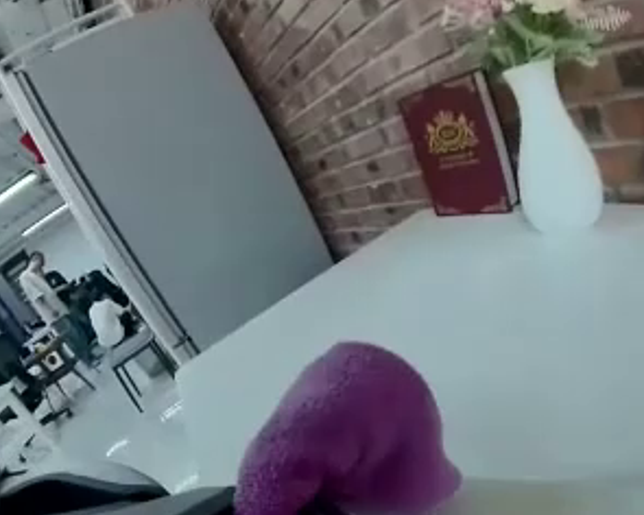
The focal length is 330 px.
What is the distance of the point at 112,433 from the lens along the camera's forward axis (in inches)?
70.51

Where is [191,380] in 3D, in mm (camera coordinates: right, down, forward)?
(-193, 179, 436)

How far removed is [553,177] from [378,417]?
0.394 metres

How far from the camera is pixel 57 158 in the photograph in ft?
2.072

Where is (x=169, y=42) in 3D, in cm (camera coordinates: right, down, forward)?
(-37.3, -58.4, 76.4)

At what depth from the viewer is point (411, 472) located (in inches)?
4.05

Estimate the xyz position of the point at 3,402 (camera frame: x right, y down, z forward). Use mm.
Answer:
(-1412, 589, 958)

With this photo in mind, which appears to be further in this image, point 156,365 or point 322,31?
point 156,365

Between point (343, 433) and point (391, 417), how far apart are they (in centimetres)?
2.0

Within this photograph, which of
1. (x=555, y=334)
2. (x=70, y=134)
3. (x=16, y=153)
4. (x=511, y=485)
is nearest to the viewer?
(x=511, y=485)

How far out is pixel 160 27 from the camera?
74.9 centimetres

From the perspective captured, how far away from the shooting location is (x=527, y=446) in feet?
0.566

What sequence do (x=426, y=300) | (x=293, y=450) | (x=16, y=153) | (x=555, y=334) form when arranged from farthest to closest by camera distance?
(x=16, y=153) → (x=426, y=300) → (x=555, y=334) → (x=293, y=450)

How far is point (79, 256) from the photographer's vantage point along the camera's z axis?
3.594 meters

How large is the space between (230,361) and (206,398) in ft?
0.250

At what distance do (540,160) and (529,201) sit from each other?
0.180 feet

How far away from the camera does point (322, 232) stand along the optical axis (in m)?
1.137

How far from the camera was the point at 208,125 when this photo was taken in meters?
0.826

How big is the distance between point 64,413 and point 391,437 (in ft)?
12.218

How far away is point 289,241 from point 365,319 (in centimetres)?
58.4

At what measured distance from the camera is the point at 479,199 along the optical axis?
545mm

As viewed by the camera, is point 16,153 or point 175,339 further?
point 16,153

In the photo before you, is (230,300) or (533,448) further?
(230,300)
